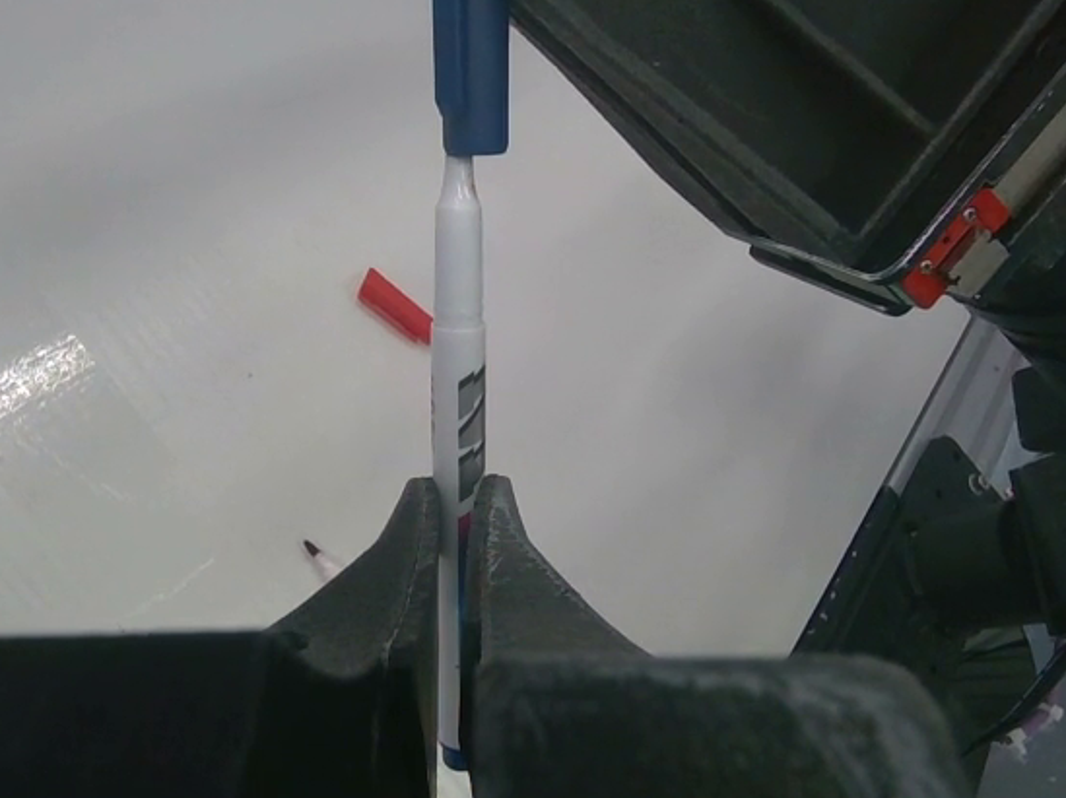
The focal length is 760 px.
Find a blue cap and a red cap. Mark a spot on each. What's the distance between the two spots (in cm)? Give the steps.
Blue cap: at (470, 10), depth ≈ 11.3 cm
Red cap: at (381, 294), depth ≈ 33.0 cm
Offset across the image ≈ 5.3 cm
Depth offset = 33.0 - 11.3 = 21.7 cm
Total distance = sqrt(offset across the image^2 + depth offset^2) = sqrt(5.3^2 + 21.7^2) = 22.3 cm
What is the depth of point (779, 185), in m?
0.119
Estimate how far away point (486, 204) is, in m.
0.389
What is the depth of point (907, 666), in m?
0.397
